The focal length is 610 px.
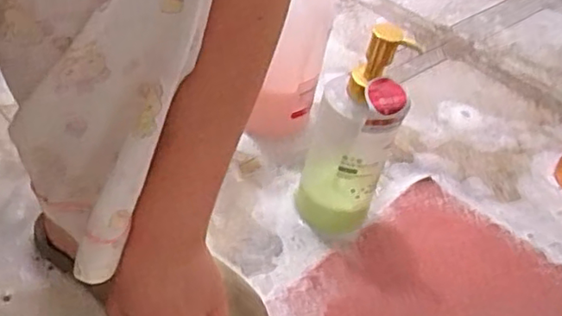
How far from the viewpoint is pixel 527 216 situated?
702mm

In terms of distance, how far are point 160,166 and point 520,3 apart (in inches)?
36.18

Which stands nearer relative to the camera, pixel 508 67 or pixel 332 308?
pixel 332 308

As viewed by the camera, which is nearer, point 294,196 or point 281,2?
point 281,2

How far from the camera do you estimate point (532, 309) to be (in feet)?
1.959

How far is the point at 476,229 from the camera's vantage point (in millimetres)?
661

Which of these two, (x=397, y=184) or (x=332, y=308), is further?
(x=397, y=184)

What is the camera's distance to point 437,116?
2.674 ft

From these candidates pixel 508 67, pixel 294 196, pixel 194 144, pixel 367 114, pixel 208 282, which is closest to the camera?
pixel 194 144

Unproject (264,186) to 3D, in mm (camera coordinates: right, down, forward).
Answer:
(-20, 30, 654)

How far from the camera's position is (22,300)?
495mm

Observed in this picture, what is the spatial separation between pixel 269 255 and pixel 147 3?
1.140 feet

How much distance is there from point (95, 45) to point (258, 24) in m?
0.123

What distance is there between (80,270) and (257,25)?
8.08 inches

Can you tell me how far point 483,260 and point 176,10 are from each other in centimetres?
44.2

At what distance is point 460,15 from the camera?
3.379 feet

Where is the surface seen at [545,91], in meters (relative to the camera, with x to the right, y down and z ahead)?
(0.366, -0.094, 0.896)

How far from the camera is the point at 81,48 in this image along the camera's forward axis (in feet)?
0.959

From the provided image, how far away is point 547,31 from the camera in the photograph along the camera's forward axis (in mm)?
1063

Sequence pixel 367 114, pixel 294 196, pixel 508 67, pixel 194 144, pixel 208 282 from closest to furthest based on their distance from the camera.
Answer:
pixel 194 144
pixel 208 282
pixel 367 114
pixel 294 196
pixel 508 67

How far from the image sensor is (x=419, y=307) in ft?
1.876

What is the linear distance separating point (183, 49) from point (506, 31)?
2.608 feet

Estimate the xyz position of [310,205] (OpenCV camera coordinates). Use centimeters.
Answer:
(2.8, 4.8, 64.0)
